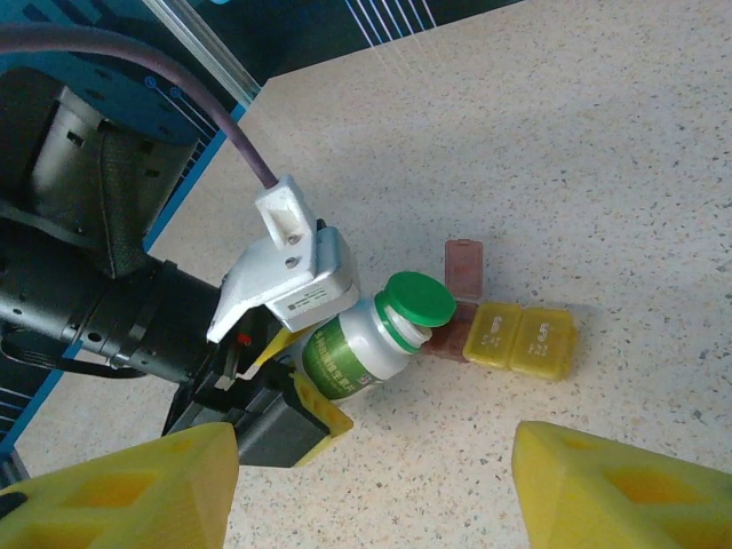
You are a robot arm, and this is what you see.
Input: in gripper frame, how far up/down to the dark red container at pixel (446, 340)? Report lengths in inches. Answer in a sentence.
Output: In the gripper frame, the vertical correction needed to align with the dark red container at pixel (446, 340) is 3.7 in down.
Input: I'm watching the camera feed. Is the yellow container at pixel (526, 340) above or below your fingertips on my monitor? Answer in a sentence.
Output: In the photo, the yellow container at pixel (526, 340) is above the fingertips.
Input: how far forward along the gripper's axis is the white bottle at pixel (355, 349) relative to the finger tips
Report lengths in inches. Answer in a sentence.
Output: Measured along the approach axis, the fingertips are short of the white bottle at pixel (355, 349) by 5.1 in.
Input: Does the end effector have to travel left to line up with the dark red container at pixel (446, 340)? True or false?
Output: False
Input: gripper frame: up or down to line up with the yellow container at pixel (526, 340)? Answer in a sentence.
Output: In the gripper frame, the vertical direction toward the yellow container at pixel (526, 340) is down.
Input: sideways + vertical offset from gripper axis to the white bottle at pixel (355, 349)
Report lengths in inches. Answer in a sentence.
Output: Aligning the claw with the white bottle at pixel (355, 349) in the tool frame takes 0.3 in to the left and 2.7 in down.
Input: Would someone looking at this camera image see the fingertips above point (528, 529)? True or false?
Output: True.
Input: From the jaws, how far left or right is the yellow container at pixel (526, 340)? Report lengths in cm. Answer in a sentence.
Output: Seen from the wrist camera, the yellow container at pixel (526, 340) is offset from the fingertips by 9.0 cm to the right.
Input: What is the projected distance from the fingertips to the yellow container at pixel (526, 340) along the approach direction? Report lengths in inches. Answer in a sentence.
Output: The approach depth from the fingertips to the yellow container at pixel (526, 340) is about 5.8 in.
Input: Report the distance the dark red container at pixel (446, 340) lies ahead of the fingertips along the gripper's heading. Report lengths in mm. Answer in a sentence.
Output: For the fingertips to be even with the dark red container at pixel (446, 340), the arm must advance 180 mm.
